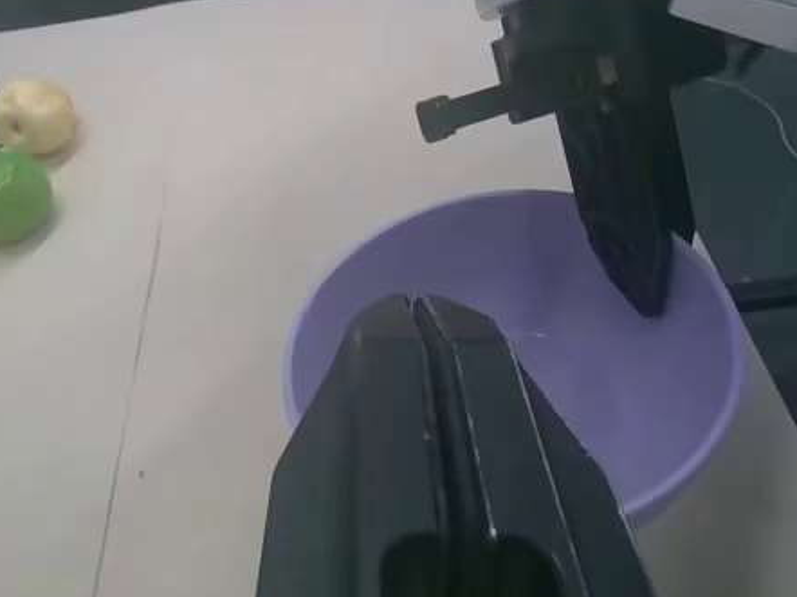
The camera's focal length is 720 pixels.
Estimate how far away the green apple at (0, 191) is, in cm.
51.8
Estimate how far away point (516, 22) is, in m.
0.207
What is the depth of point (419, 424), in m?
0.065
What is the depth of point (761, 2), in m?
0.142
